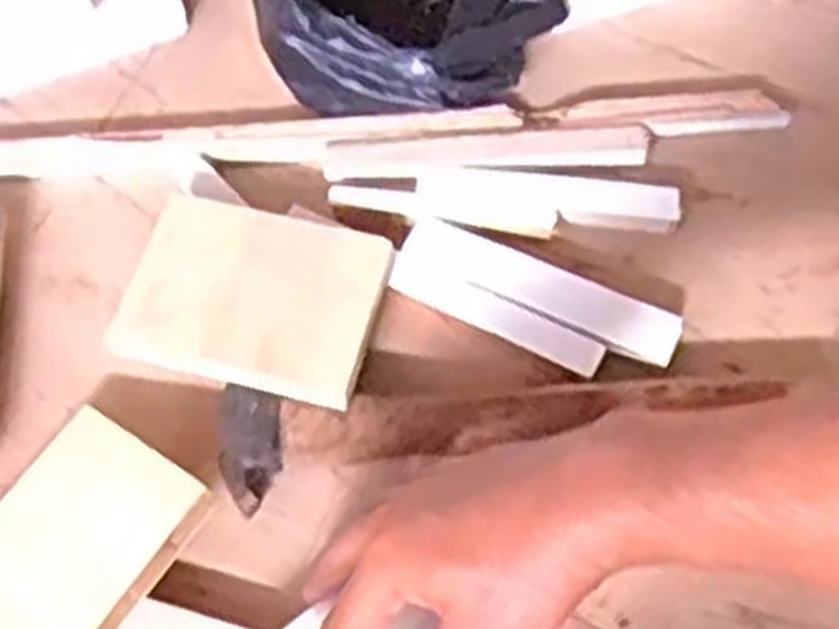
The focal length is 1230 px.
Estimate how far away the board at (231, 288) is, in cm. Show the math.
Endpoints: (134, 270), (373, 330)
Real size: about 12.7 cm
Size in pixels = sqrt((373 - 134)^2 + (330 - 270)^2) = 246 px
Distance = focal length * real size / size in pixels = 1230 * 12.7 / 246 = 63.5 cm
